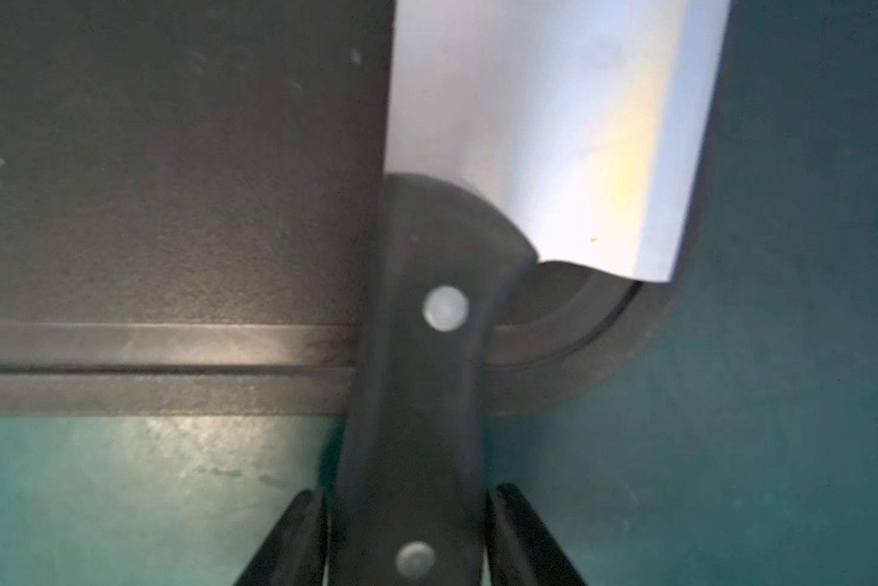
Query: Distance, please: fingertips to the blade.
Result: 92 mm
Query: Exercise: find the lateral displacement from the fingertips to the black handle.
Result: 4 mm right
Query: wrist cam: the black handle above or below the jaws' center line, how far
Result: 35 mm up
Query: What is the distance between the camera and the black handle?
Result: 77 mm
